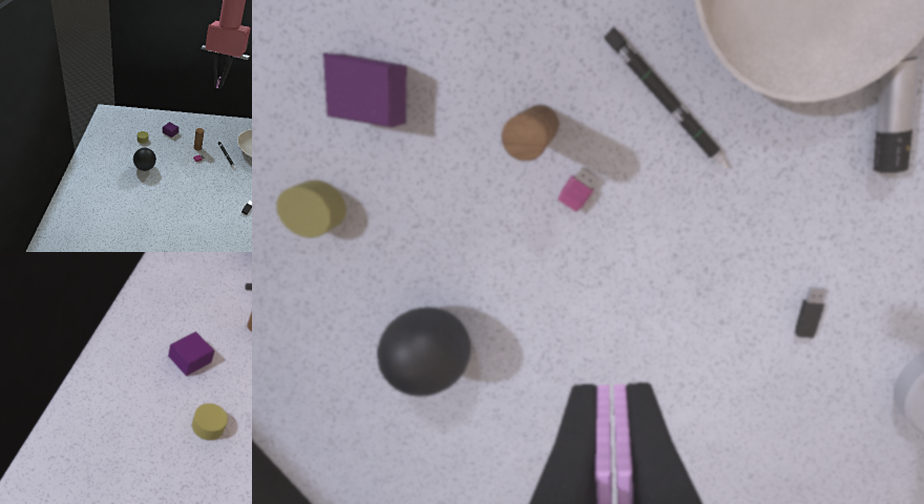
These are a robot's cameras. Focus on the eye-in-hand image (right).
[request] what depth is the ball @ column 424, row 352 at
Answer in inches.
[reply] 12.7 inches
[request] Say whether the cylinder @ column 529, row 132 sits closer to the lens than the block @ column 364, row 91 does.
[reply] yes
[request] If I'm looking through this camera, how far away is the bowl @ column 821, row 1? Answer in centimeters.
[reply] 28.1 centimeters
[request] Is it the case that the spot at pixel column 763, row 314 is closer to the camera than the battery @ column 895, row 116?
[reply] no
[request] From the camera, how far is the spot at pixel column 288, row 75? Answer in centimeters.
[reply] 31.5 centimeters
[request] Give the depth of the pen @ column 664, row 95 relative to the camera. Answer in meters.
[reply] 0.300 meters
